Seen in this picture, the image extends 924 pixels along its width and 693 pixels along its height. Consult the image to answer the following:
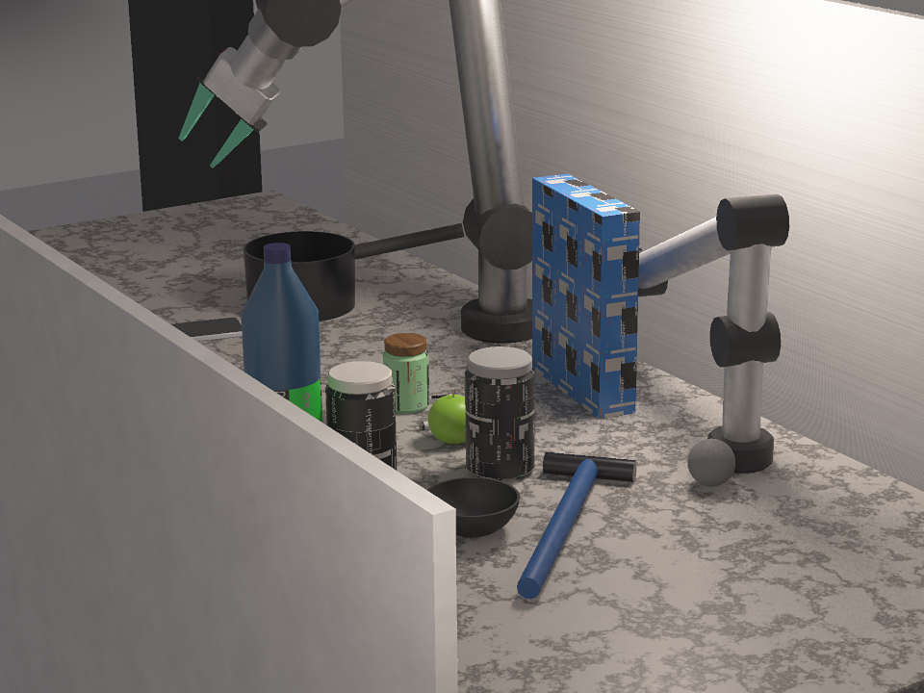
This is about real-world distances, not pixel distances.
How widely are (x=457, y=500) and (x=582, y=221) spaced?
44.3 cm

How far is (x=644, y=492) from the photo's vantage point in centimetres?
223.9

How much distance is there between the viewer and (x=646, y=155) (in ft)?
9.29

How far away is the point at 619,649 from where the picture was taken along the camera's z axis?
188.2cm

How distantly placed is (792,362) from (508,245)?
0.43 meters

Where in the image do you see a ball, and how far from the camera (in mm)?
(711, 462), 2221 mm

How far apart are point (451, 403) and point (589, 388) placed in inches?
8.33

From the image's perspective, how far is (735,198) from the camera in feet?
7.21

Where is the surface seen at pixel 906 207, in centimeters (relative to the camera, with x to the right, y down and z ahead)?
(56.2, -17.6, 239.4)

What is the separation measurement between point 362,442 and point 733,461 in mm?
439

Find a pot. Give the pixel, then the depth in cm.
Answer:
(337,270), 283.2 cm

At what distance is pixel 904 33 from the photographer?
2340 millimetres

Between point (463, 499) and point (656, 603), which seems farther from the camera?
point (463, 499)

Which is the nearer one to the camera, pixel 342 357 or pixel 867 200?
pixel 867 200

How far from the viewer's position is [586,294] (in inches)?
96.02

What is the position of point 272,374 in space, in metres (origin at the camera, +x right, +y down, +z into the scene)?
(-0.213, 0.032, 2.131)

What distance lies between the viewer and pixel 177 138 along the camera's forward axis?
17.460 ft

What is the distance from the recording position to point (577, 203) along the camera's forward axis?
2.43 meters

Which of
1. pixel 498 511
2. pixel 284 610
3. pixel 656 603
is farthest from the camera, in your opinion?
pixel 498 511
